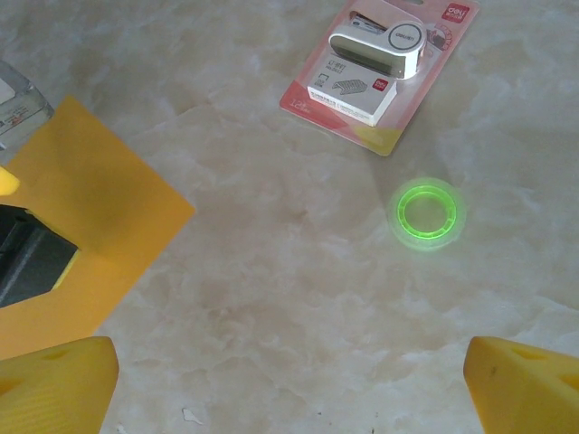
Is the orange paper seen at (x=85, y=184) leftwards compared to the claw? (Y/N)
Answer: Y
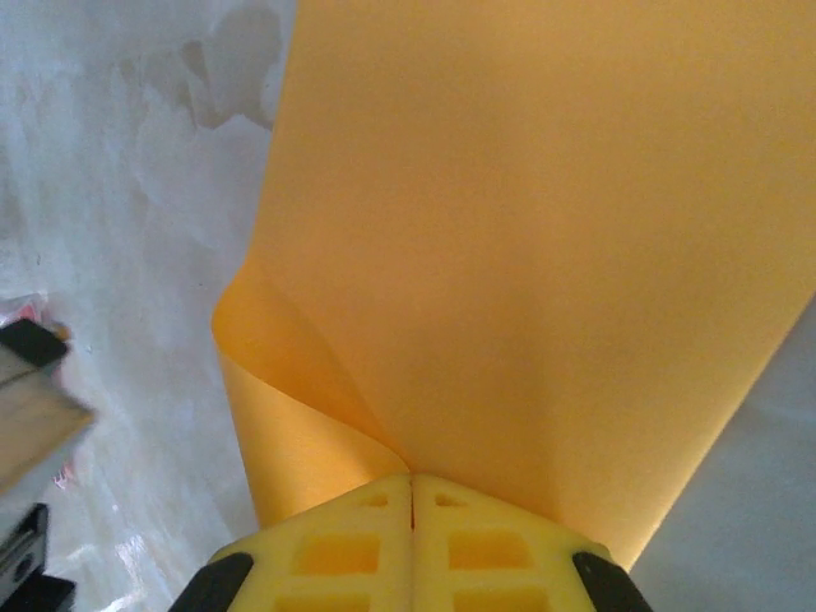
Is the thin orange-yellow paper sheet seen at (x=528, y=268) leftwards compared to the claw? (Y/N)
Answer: N
